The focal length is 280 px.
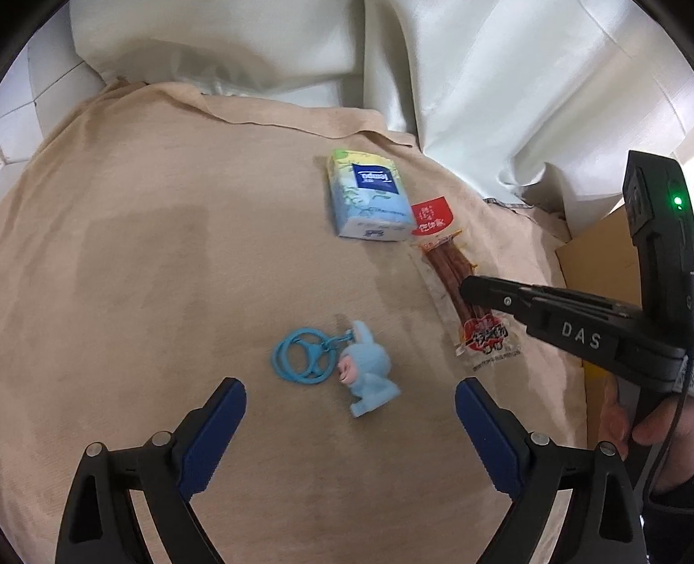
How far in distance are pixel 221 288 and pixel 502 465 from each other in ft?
0.48

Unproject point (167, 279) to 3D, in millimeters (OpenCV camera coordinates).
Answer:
(-97, -3, 127)

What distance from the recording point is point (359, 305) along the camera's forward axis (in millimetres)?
158

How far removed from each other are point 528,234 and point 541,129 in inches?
5.54

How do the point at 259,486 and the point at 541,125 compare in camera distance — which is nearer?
the point at 259,486

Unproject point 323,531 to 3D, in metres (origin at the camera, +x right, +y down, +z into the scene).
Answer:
(-0.012, 0.121, 0.093)

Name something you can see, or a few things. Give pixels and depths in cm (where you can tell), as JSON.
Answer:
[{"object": "cardboard box", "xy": [604, 253]}, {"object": "peach cloth", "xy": [165, 266], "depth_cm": 12.9}]

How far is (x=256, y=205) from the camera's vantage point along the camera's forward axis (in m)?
0.17

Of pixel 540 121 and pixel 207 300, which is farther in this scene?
pixel 540 121

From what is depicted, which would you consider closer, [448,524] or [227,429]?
[227,429]

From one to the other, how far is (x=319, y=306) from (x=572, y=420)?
26.6 centimetres

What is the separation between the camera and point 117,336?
4.05 inches

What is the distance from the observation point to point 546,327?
9.4cm

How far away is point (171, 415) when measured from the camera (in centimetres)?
9.8

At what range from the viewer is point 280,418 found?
0.11m

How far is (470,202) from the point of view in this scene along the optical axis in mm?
251

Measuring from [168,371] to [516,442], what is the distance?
5.63 inches

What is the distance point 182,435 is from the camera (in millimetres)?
64
